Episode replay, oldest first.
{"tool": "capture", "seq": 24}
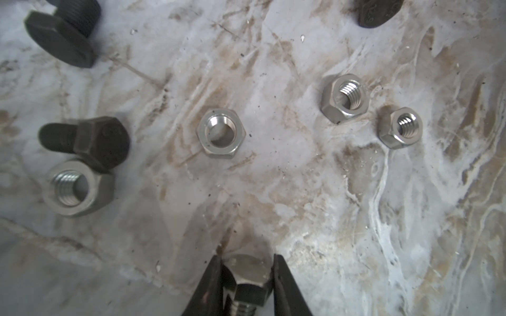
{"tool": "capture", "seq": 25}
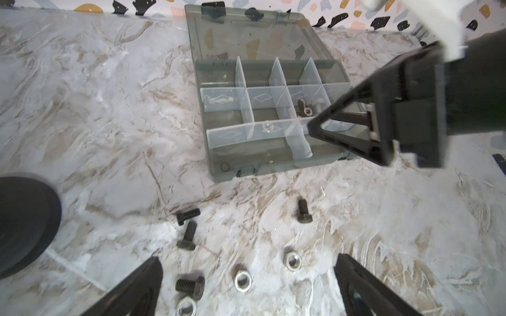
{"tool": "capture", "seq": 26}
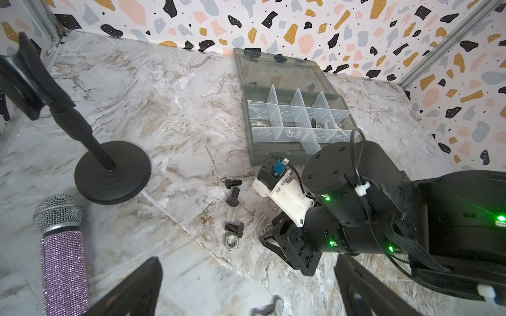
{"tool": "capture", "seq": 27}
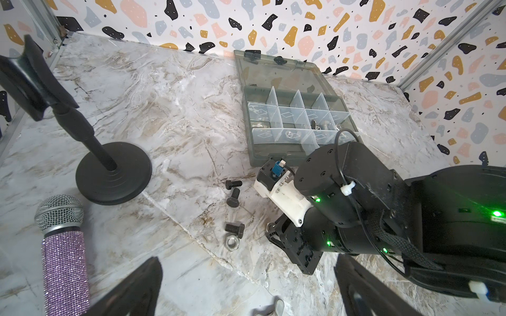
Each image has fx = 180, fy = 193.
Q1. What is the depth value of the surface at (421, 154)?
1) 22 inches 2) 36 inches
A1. 1

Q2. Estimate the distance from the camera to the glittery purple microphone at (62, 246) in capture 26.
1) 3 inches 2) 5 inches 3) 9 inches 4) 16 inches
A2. 3

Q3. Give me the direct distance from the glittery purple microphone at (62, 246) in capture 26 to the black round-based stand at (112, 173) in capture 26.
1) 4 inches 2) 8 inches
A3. 1

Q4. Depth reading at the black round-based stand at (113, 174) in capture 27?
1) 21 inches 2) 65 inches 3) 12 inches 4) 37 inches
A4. 3

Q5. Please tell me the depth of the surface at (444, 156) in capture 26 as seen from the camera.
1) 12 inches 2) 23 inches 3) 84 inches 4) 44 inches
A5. 2

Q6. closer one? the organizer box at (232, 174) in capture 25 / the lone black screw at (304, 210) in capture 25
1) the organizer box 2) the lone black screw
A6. 1

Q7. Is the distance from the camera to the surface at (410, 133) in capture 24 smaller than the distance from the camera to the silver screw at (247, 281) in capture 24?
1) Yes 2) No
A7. 2

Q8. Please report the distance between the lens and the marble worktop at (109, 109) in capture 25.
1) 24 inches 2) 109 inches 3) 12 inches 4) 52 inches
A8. 3

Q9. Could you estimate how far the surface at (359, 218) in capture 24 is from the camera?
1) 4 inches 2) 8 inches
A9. 1

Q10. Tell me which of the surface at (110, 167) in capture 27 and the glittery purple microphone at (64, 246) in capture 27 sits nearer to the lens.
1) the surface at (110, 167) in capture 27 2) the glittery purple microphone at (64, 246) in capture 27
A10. 2

